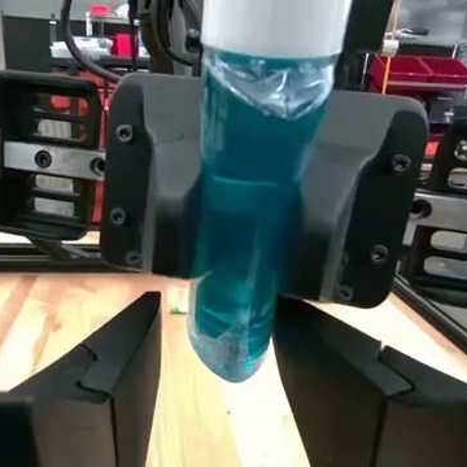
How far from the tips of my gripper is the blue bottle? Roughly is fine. 64 mm
